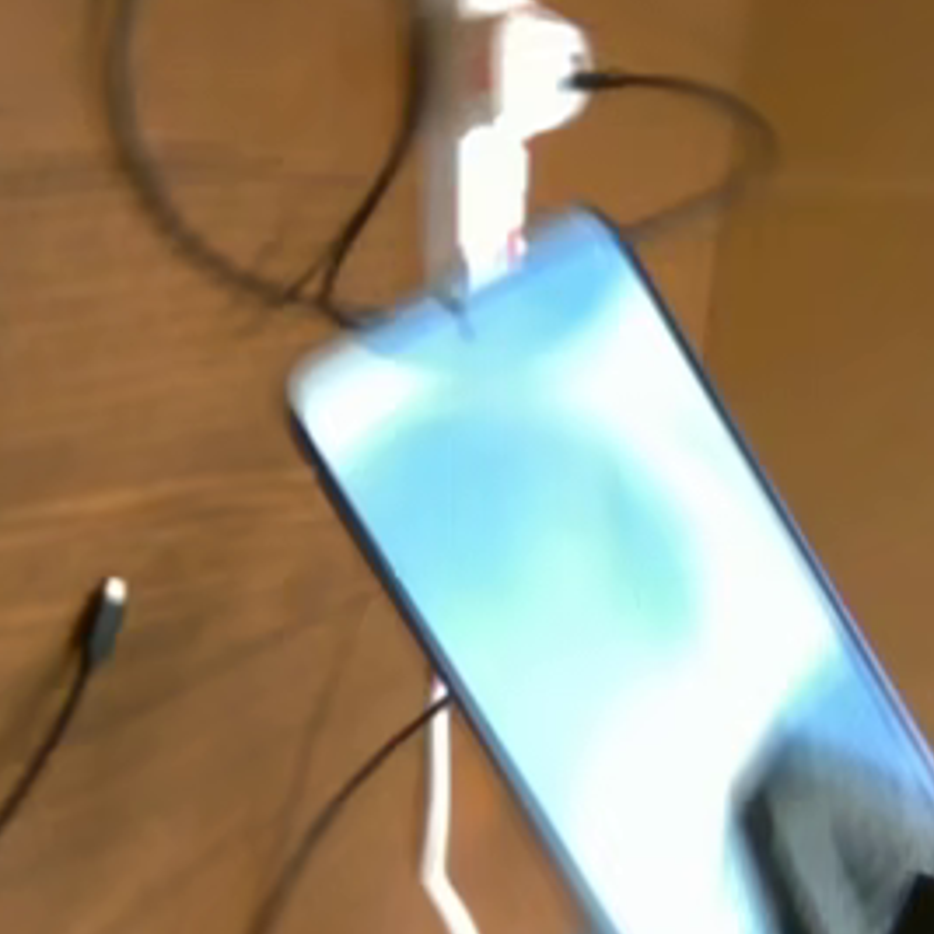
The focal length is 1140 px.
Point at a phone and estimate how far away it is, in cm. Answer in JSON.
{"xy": [571, 522], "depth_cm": 21.4}
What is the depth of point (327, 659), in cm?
53.2
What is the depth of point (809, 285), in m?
0.869
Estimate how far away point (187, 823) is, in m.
0.466
